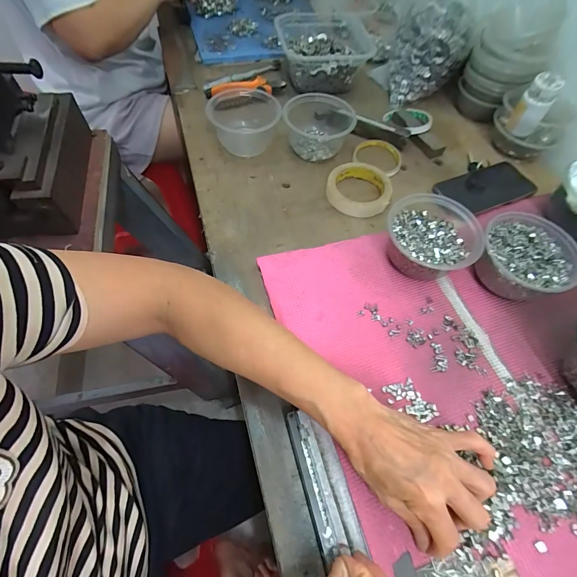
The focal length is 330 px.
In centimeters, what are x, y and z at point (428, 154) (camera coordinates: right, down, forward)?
(24.6, -23.6, 57.4)

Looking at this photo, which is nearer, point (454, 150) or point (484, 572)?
point (484, 572)

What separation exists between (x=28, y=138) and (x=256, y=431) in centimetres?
50.6

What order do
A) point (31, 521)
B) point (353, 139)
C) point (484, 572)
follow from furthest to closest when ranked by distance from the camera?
point (353, 139), point (484, 572), point (31, 521)

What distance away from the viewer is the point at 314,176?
526mm

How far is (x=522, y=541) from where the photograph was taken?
0.960 ft

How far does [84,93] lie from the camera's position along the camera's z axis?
0.722 m

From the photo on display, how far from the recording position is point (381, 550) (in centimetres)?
28.7

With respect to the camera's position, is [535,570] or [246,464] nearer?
[535,570]

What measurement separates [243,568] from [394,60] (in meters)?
1.095

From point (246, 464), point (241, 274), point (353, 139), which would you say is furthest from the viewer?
point (353, 139)

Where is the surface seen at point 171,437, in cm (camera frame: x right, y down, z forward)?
(-17.5, 22.4, 48.9)

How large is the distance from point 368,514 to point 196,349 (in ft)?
0.719

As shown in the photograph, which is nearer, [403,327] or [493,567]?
[493,567]

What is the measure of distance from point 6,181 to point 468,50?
30.30 inches

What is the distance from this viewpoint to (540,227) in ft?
1.387

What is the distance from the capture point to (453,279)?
0.432 metres

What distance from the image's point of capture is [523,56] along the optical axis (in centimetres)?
55.0

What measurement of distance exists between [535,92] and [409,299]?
0.395 meters

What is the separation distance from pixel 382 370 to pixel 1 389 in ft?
1.078

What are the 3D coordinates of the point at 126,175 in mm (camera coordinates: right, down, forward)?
(-331, -232, 665)

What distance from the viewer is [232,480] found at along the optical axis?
47.6cm

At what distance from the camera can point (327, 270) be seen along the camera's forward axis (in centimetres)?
43.0
